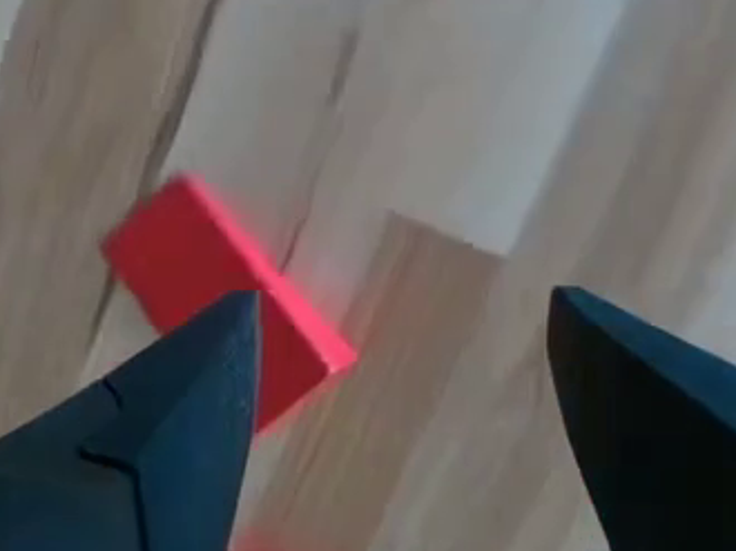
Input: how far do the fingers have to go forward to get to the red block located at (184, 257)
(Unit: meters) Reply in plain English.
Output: Ignoring sideways offset, the red block located at (184, 257) is ahead of the fingertips along the tool axis by 0.059 meters.
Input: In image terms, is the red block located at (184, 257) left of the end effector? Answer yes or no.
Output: yes
